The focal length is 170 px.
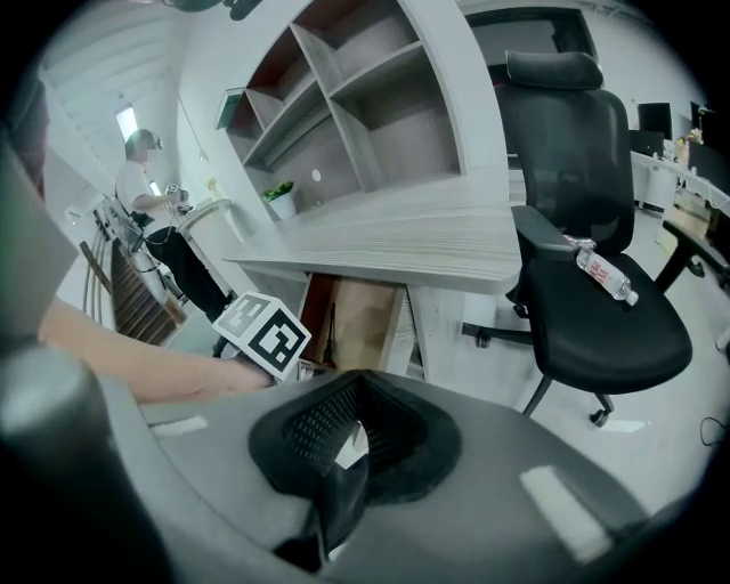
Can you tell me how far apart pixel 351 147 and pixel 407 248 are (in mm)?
405

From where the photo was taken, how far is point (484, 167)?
309 mm

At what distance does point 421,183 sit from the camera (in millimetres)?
320

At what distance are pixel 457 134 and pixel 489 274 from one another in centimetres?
33.3

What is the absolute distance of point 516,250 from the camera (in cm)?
8.3

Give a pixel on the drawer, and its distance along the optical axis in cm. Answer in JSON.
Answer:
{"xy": [363, 314], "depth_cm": 28.6}

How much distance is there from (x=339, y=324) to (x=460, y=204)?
0.265m

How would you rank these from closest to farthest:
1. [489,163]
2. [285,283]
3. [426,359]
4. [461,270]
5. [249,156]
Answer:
[461,270] < [426,359] < [489,163] < [249,156] < [285,283]

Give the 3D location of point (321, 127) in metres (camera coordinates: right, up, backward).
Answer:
(-0.148, 0.552, -0.470)

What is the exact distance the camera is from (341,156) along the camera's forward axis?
51.9 cm

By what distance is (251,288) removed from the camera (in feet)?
3.971

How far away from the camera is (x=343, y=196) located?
0.571 metres

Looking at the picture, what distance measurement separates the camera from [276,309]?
0.162 meters

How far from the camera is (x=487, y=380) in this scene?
1.833 ft

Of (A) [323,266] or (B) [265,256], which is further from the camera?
(B) [265,256]

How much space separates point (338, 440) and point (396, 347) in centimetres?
13.0

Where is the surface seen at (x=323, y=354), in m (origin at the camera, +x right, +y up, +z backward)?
(-0.077, -0.132, -0.314)

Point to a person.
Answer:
(143, 171)

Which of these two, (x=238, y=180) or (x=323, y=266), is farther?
(x=238, y=180)
